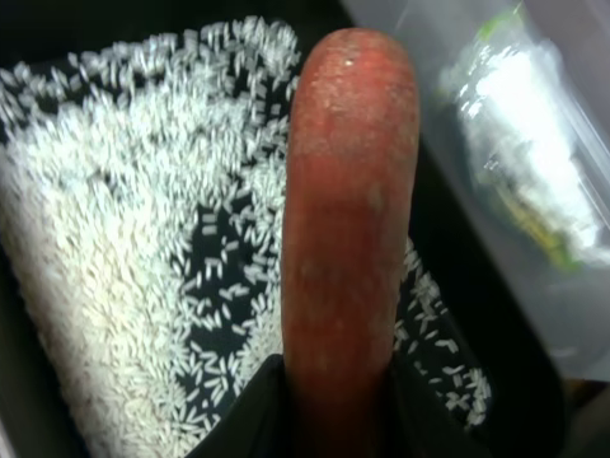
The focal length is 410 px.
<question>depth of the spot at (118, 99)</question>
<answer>Roughly 20 cm</answer>
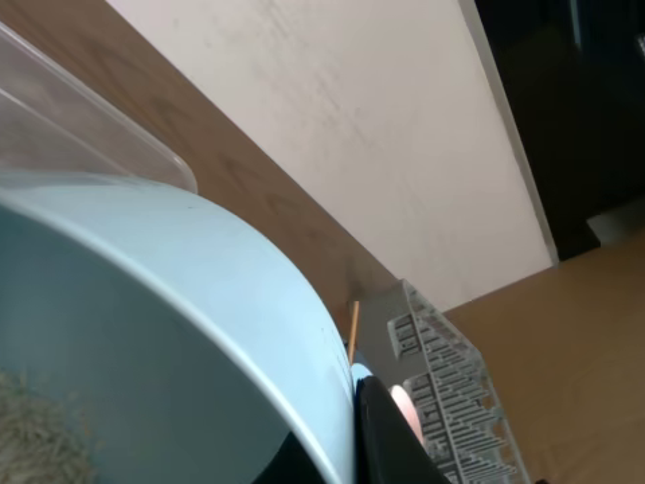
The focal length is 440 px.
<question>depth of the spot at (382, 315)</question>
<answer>Roughly 69 cm</answer>
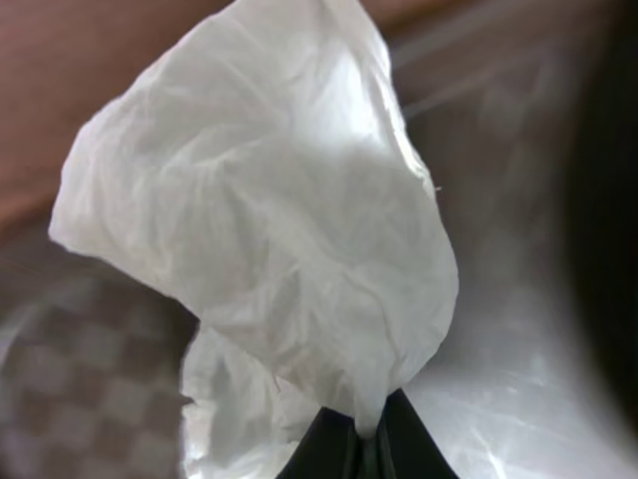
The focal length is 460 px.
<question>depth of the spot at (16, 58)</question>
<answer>Roughly 14 cm</answer>
